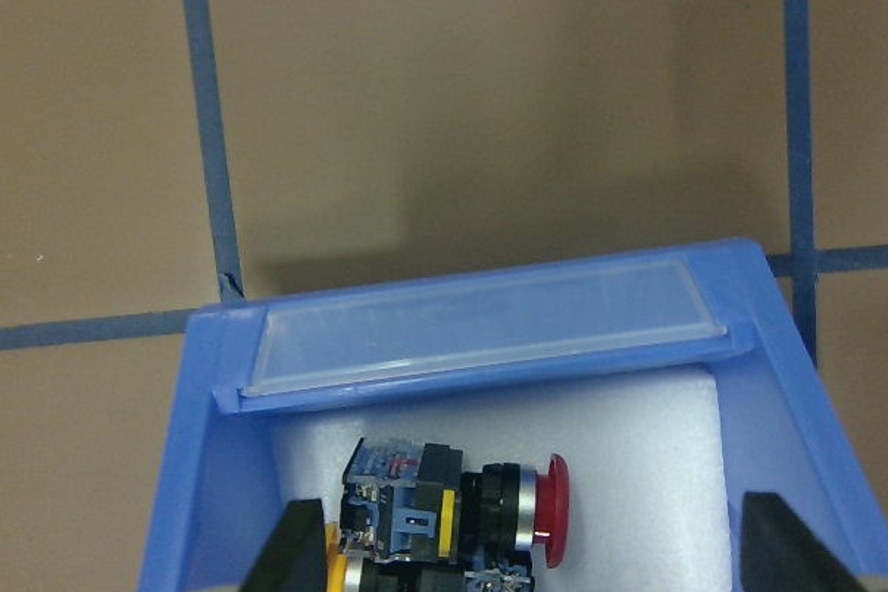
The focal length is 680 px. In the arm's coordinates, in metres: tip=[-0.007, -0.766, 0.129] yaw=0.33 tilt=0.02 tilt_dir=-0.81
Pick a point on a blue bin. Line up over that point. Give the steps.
Blue bin: at (269, 365)
Where the gripper would land: (504, 384)
Error right in the picture ≈ -0.078 m
Error up in the picture ≈ 0.018 m
Picture right, in the arm's axes = (cos(yaw), sin(yaw)) = (cos(0.33), sin(0.33)) = (0.946, 0.324)
Picture up, in the arm's axes = (-sin(yaw), cos(yaw)) = (-0.324, 0.946)
Move = error right × picture right + error up × picture up = -0.078 × (0.946, 0.324) + 0.018 × (-0.324, 0.946) = (-0.080, -0.008) m
Goal = tip + move = (-0.007, -0.766) + (-0.080, -0.008) = (-0.087, -0.774) m
Distance to move = √((-0.080)² + (-0.008)²) = 0.080 m
Already lined up (within 0.02 m)? 0.080 ≥ 0.02, so no
